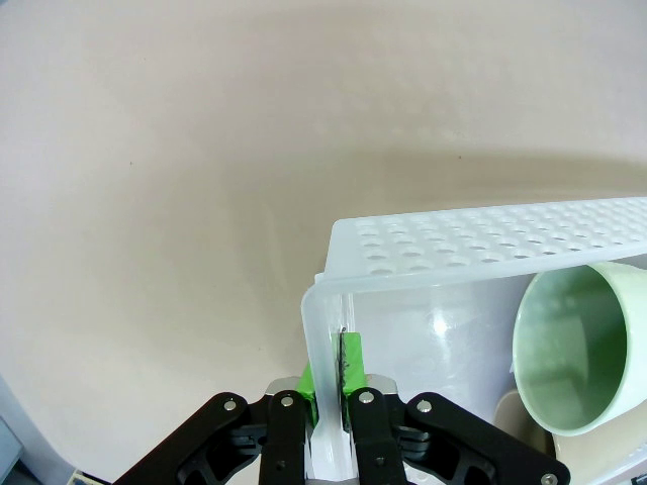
Question: Where along the depth axis is point <113, 360>, counting from the camera?
A) 0.03 metres
B) 0.06 metres
C) 0.13 metres
D) 0.27 metres
Answer: D)

Question: Where along the depth axis is point <374, 389>, counting from the camera?
A) 0.07 metres
B) 0.05 metres
C) 0.11 metres
Answer: C)

Question: Where along the depth axis is the basket wall at <485, 235>, counting from the camera?
A) 0.19 metres
B) 0.08 metres
C) 0.30 metres
D) 0.12 metres
Answer: D)

Question: Where along the depth axis is point <379, 357>, counting from the camera?
A) 0.21 metres
B) 0.40 metres
Answer: A)

Question: Where along the depth axis is point <107, 46>, counting from the camera?
A) 0.16 metres
B) 0.23 metres
Answer: A)

Question: Where along the depth axis is point <160, 129>, counting from the camera?
A) 0.27 metres
B) 0.18 metres
Answer: B)

